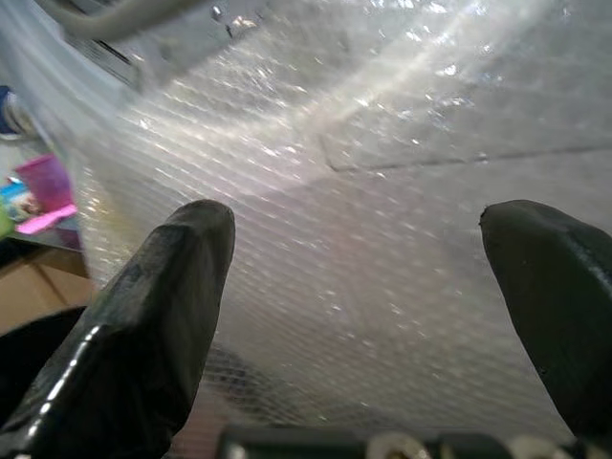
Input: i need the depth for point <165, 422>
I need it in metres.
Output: 0.065
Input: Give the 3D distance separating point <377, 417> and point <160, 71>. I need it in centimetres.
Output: 21.9
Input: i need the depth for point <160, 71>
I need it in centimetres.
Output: 21.3
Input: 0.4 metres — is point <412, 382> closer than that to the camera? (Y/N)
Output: Y
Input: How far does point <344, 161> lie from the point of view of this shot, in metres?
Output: 0.142
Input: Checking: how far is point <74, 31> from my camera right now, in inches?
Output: 9.3
